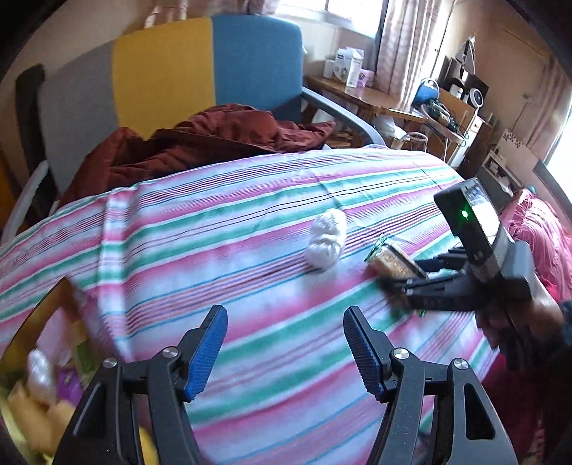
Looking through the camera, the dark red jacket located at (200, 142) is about 39 cm away.
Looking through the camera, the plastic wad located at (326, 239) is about 24 cm away.
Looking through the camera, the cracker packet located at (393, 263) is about 25 cm away.
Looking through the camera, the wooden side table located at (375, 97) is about 85 cm away.
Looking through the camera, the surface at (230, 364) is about 18 cm away.
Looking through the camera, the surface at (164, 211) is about 28 cm away.
